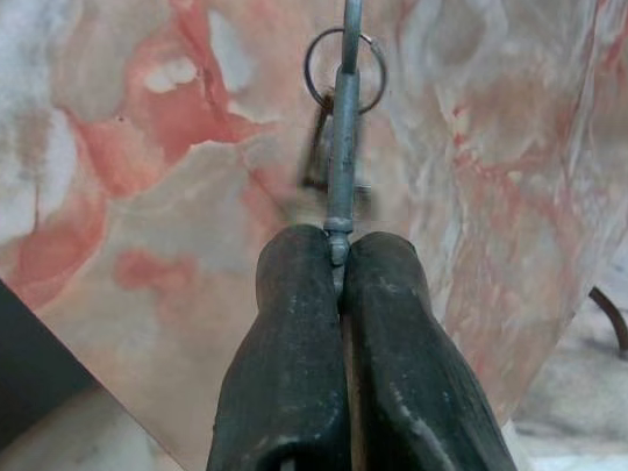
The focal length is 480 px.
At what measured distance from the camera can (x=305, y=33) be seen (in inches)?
9.17

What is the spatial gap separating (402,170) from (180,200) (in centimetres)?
16.0

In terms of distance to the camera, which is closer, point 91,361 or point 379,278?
point 379,278

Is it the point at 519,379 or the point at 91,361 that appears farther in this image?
the point at 519,379

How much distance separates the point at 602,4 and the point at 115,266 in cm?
52.2

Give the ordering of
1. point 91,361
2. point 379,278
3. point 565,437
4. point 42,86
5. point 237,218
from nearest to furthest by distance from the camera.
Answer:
point 379,278 < point 42,86 < point 91,361 < point 237,218 < point 565,437

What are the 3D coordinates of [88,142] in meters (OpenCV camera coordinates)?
(-0.088, -0.036, 0.179)

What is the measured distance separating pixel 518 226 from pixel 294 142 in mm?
302

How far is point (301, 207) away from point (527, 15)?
0.867 feet

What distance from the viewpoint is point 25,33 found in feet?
0.52

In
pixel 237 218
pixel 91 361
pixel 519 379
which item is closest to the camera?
pixel 91 361

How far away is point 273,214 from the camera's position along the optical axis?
0.25 metres

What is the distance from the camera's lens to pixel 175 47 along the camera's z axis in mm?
192

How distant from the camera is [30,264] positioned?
6.98 inches

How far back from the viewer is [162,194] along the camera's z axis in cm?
20.5

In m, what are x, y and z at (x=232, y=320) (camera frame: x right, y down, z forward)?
(-0.044, 0.045, 0.249)

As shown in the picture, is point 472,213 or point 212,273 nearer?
point 212,273

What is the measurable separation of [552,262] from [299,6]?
18.07 inches

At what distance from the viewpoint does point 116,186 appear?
191 mm

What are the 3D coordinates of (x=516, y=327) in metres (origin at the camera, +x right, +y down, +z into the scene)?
(0.225, 0.102, 0.528)

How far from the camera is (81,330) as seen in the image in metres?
0.20

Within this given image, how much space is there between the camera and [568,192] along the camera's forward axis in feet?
1.75

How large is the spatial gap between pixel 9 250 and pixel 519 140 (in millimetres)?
395
